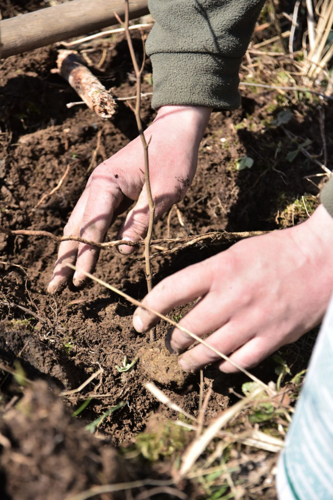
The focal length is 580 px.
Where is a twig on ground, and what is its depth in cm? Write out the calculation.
Position in the image: (177, 325)
Edges: (67, 264), (275, 391)
Size in the image = sqrt((275 - 67)^2 + (391 - 264)^2) = 244 px
Actual size: about 20.2 cm
Distance = focal length * actual size / size in the image = 580 * 20.2 / 244 = 48.0 cm
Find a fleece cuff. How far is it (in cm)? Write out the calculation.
Position in the image: (195, 80)
Edges: (153, 76), (237, 84)
Size in the image = sqrt((237 - 153)^2 + (84 - 76)^2) = 84 px
Actual size: about 8.9 cm
Distance = focal length * actual size / size in the image = 580 * 8.9 / 84 = 61.5 cm
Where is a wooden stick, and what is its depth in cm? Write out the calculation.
Position in the image: (85, 83)
Edges: (59, 50), (111, 115)
Size in the image = sqrt((111 - 59)^2 + (115 - 50)^2) = 83 px
Actual size: about 10.6 cm
Distance = focal length * actual size / size in the image = 580 * 10.6 / 83 = 74.1 cm
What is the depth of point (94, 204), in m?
0.569
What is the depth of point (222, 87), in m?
0.620
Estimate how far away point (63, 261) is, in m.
0.599
